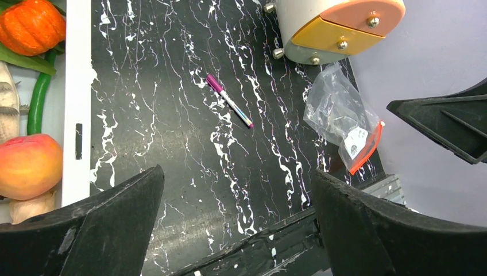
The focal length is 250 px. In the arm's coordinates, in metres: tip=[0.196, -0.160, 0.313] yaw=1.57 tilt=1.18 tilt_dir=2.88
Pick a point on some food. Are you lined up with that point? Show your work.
Food: pixel (31, 153)
Where the gripper would land if it went straight down: (141, 188)
Gap right in the image ≈ -0.134 m
Gap up in the image ≈ 0.032 m
Image right, in the arm's axes = (cos(yaw), sin(yaw)) = (cos(1.57), sin(1.57)) = (0.001, 1.000)
Image up, in the arm's axes = (-sin(yaw), cos(yaw)) = (-1.000, 0.001)
Move = gap right × image right + gap up × image up = -0.134 × (0.001, 1.000) + 0.032 × (-1.000, 0.001) = (-0.032, -0.134) m
Goal = tip + move = (0.196, -0.160) + (-0.032, -0.134) = (0.164, -0.294) m
Distance to move = √((-0.032)² + (-0.134)²) = 0.138 m
Lined up (within 0.02 m)? 0.138 ≥ 0.02, so no
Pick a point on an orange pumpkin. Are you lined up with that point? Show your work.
Orange pumpkin: pixel (33, 22)
Where the gripper would land if it went straight down: (141, 188)
Gap right in the image ≈ -0.156 m
Gap up in the image ≈ 0.189 m
Image right, in the arm's axes = (cos(yaw), sin(yaw)) = (cos(1.57), sin(1.57)) = (0.001, 1.000)
Image up, in the arm's axes = (-sin(yaw), cos(yaw)) = (-1.000, 0.001)
Move = gap right × image right + gap up × image up = -0.156 × (0.001, 1.000) + 0.189 × (-1.000, 0.001) = (-0.189, -0.156) m
Goal = tip + move = (0.196, -0.160) + (-0.189, -0.156) = (0.007, -0.316) m
Distance to move = √((-0.189)² + (-0.156)²) = 0.245 m
Lined up (within 0.02 m)? 0.245 ≥ 0.02, so no
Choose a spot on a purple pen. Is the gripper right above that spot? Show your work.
Purple pen: pixel (213, 83)
Where the gripper would land if it went straight down: (141, 188)
Gap right in the image ≈ 0.120 m
Gap up in the image ≈ 0.211 m
Image right, in the arm's axes = (cos(yaw), sin(yaw)) = (cos(1.57), sin(1.57)) = (0.001, 1.000)
Image up, in the arm's axes = (-sin(yaw), cos(yaw)) = (-1.000, 0.001)
Move = gap right × image right + gap up × image up = 0.120 × (0.001, 1.000) + 0.211 × (-1.000, 0.001) = (-0.211, 0.120) m
Goal = tip + move = (0.196, -0.160) + (-0.211, 0.120) = (-0.015, -0.040) m
Distance to move = √((-0.211)² + 0.120²) = 0.243 m
Lined up (within 0.02 m)? 0.243 ≥ 0.02, so no
